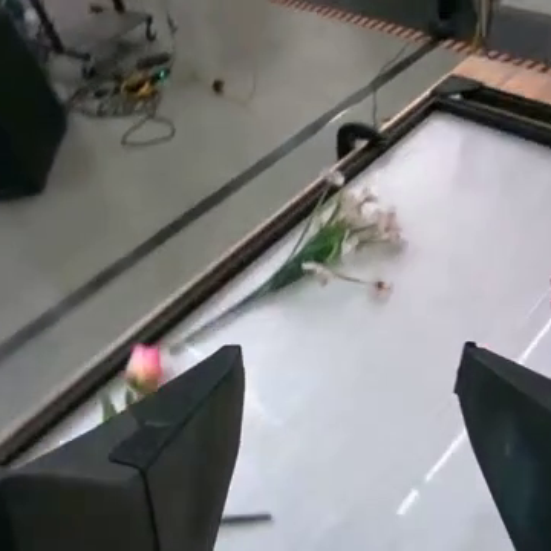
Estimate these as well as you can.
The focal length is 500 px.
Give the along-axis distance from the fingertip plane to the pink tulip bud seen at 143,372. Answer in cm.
34.6 cm
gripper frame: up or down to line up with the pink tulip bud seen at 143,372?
down
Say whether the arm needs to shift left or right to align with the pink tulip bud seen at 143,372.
left
